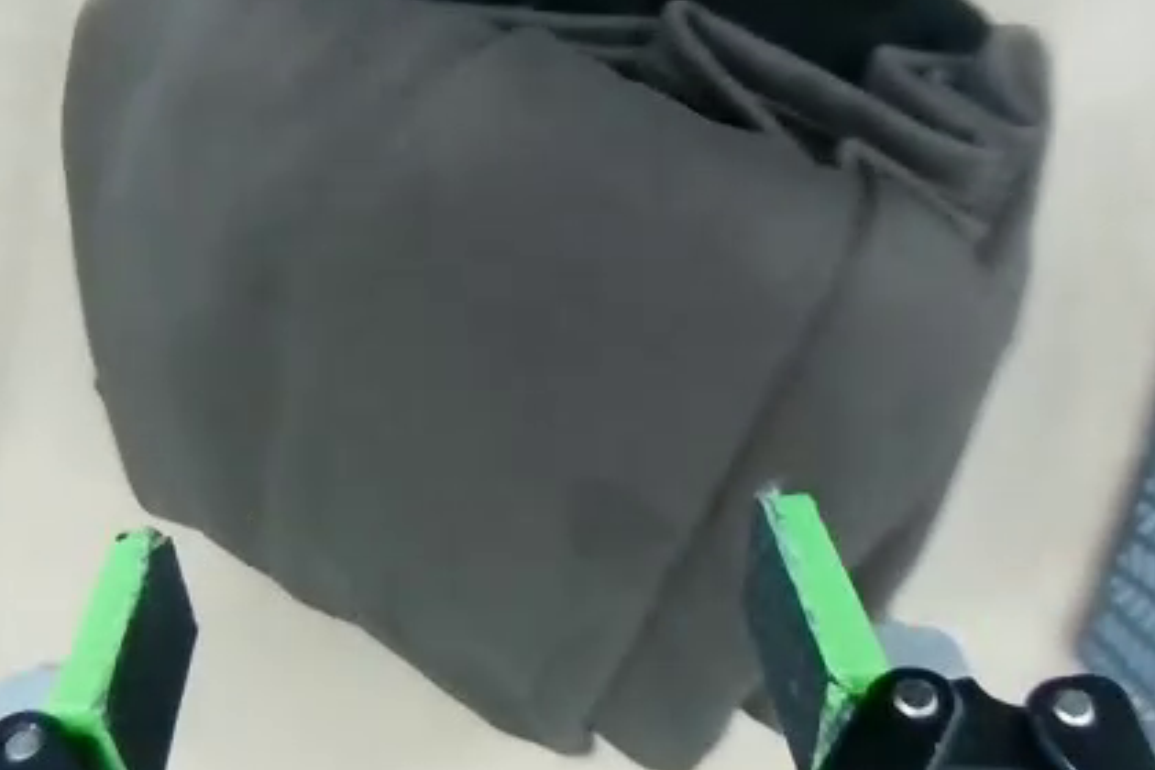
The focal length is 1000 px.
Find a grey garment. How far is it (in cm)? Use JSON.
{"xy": [471, 301], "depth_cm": 19.1}
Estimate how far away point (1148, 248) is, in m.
0.36
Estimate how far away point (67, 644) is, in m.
0.36
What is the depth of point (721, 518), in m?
0.20
